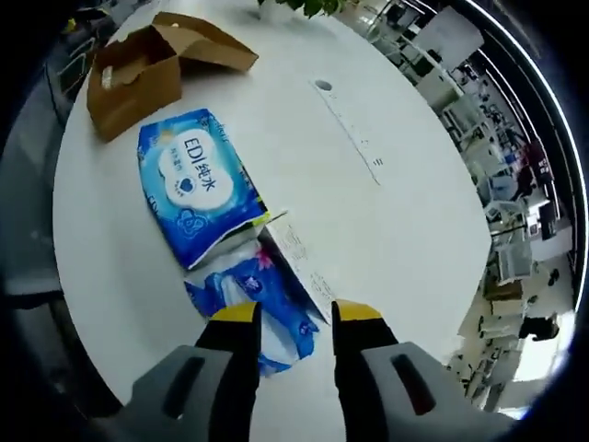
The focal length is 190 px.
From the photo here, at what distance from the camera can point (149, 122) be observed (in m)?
0.220

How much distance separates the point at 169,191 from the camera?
0.573 ft

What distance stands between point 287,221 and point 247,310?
0.102 meters

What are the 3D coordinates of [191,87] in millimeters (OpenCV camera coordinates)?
(-190, -240, 260)

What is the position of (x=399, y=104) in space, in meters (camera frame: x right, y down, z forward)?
(0.320, -0.346, 0.458)

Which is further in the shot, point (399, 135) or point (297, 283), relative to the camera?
point (399, 135)

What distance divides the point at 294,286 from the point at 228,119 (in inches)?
10.15

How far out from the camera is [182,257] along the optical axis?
0.162 meters

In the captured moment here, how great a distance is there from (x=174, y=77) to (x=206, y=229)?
0.249 m

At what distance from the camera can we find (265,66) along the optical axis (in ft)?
1.071

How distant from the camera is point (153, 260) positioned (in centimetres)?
18.4

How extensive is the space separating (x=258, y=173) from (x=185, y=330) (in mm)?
224

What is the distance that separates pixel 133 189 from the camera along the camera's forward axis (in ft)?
0.635

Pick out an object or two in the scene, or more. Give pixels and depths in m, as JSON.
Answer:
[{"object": "smaller blue tissue pack", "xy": [266, 308], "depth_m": 0.160}, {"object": "white paper slip", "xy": [299, 258], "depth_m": 0.175}, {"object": "blue wet-wipe pack", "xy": [195, 184], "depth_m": 0.186}]

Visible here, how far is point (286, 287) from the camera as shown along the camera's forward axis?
7.00 inches

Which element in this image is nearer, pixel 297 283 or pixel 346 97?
pixel 297 283

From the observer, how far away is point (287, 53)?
0.367m

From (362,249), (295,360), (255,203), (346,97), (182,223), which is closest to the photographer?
(295,360)
